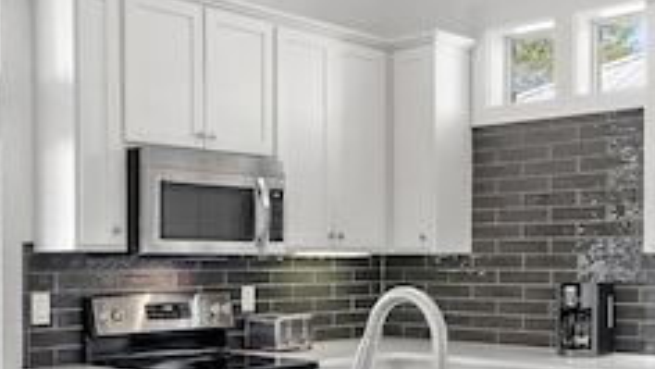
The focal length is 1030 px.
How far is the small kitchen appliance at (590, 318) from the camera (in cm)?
453.5
